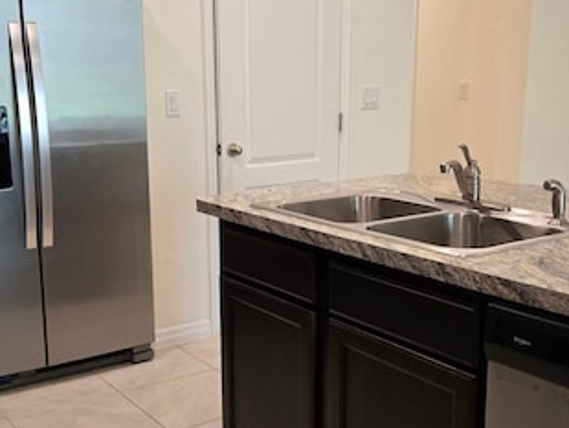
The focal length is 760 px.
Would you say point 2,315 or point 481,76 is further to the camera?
point 481,76

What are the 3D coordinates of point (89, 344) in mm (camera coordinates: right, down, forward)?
(-872, 581, 3311)

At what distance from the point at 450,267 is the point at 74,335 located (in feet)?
7.16

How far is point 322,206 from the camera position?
235 centimetres

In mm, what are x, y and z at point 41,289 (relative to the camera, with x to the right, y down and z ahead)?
(-1033, 320, 3155)

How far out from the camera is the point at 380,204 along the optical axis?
7.82 ft

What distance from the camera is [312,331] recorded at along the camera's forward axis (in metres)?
2.00

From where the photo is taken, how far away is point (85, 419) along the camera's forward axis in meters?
2.90

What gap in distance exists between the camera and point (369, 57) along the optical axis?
13.6ft

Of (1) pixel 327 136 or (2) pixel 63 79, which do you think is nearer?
(2) pixel 63 79

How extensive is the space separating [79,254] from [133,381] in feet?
1.99

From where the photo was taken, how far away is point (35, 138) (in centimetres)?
302

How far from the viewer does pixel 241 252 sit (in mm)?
2240

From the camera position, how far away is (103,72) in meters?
3.16

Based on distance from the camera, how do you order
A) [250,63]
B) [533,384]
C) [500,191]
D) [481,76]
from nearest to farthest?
[533,384], [500,191], [250,63], [481,76]

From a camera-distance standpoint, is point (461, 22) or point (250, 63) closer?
point (250, 63)

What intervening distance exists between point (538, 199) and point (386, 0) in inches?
86.2

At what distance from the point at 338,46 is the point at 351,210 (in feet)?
5.97

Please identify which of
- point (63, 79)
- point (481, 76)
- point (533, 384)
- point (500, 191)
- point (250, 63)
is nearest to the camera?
point (533, 384)

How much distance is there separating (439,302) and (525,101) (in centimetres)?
358

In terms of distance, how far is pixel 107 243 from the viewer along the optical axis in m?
3.29

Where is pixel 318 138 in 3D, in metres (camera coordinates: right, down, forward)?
(0.18, -0.39, 4.03)

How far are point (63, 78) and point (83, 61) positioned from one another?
0.11 metres
